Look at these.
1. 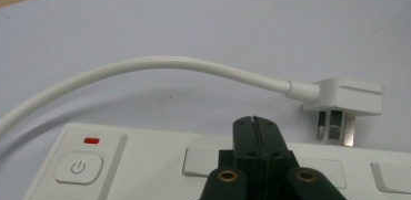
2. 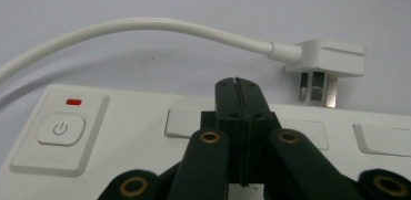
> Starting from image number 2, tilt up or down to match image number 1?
Up.
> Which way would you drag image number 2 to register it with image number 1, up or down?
Down.
